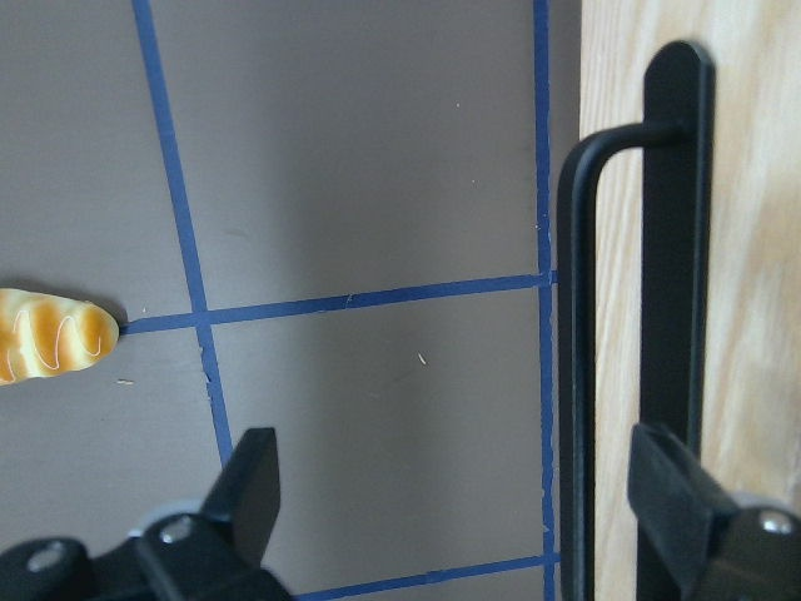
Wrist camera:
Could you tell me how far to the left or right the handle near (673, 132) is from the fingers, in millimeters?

right: 70 mm

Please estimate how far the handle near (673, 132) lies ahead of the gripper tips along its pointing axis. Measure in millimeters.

about 44 mm

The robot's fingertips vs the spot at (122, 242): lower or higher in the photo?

lower

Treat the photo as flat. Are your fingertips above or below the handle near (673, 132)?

below

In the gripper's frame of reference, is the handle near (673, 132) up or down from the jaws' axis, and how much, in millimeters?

up: 84 mm

